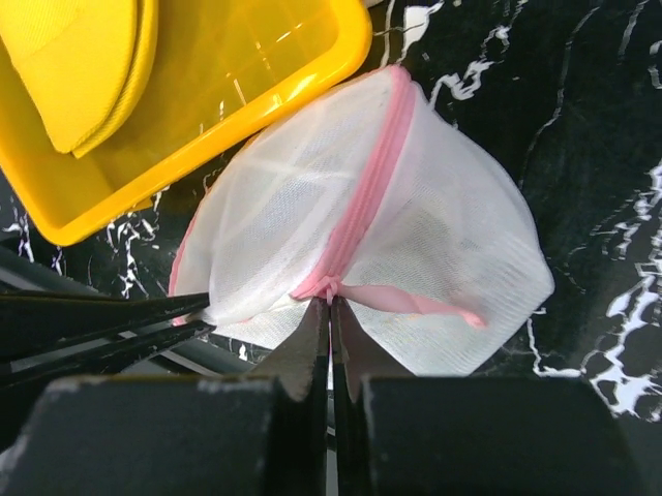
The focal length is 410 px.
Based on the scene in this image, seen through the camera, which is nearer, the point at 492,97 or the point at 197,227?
the point at 197,227

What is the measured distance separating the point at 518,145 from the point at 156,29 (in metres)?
0.22

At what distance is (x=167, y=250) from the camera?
1.033ft

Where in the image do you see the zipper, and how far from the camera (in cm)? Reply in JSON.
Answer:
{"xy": [368, 196], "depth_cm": 14.5}

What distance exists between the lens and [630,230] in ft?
0.69

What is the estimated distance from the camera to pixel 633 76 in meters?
0.20

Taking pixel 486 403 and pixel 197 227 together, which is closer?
pixel 486 403

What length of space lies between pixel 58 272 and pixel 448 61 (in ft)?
1.19

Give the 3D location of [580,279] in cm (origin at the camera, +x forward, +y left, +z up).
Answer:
(22.6, -13.8, -1.5)

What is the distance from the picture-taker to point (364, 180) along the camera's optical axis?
0.14 m

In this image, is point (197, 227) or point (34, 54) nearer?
point (197, 227)

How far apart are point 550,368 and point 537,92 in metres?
0.16

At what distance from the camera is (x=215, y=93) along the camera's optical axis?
26.4cm

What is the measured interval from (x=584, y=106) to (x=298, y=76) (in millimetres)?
146

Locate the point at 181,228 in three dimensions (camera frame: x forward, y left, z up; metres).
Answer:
(0.305, 0.116, 0.018)

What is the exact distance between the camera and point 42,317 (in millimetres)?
118

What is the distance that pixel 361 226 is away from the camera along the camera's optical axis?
14.6 cm

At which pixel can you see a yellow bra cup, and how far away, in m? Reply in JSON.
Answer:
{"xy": [83, 62], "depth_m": 0.238}

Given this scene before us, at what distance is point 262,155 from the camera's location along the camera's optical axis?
0.18m
